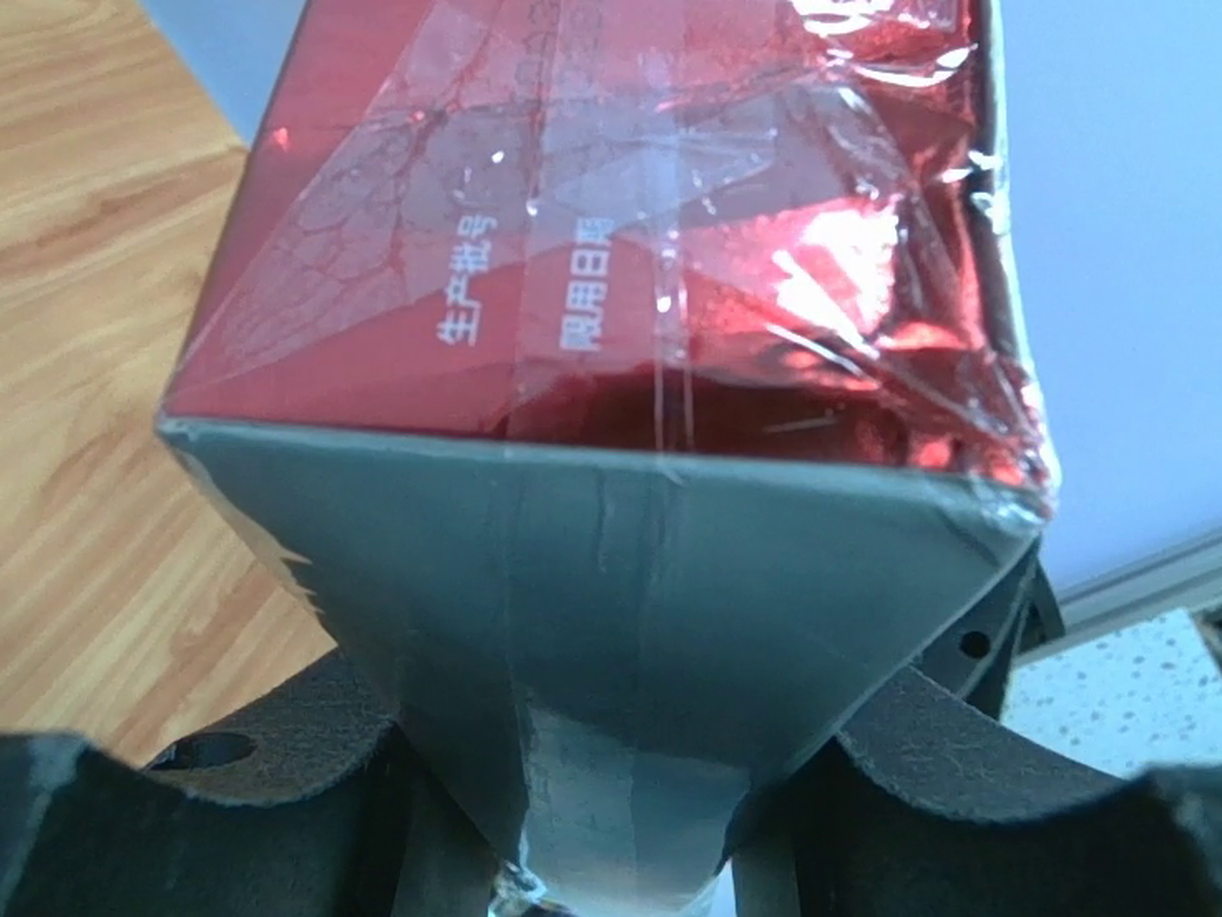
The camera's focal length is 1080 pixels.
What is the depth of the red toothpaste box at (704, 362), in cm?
5.7
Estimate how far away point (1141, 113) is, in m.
0.637
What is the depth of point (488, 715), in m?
0.079
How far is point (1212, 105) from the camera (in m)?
0.628
